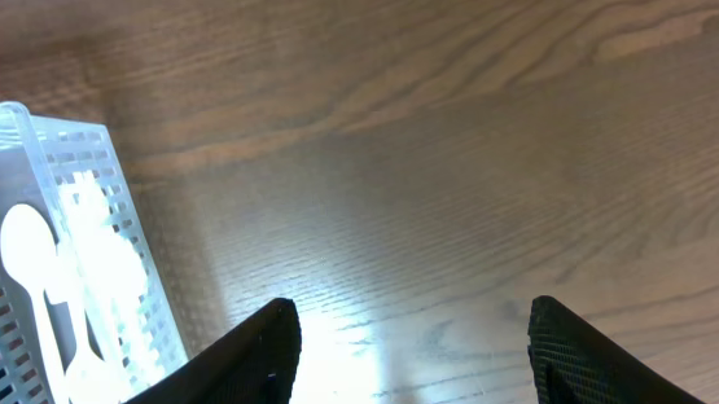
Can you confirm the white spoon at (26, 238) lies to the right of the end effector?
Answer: No
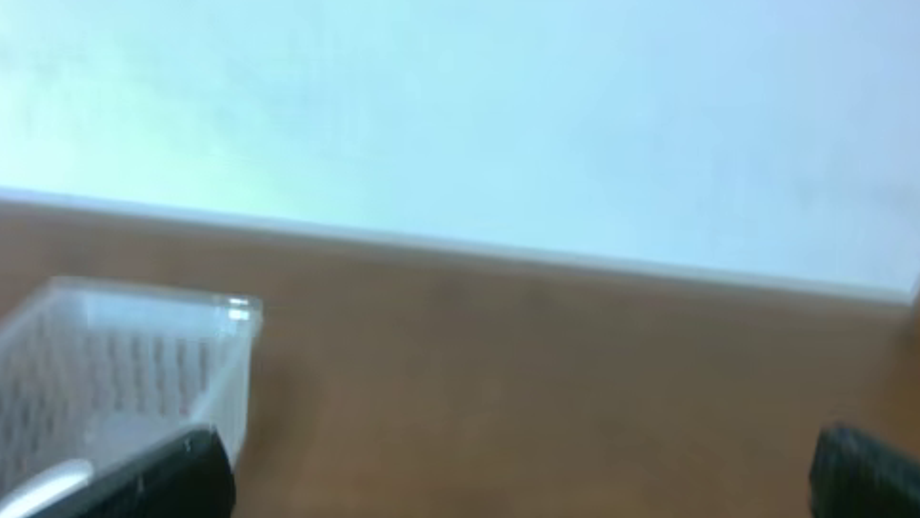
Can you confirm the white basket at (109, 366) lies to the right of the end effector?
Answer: No
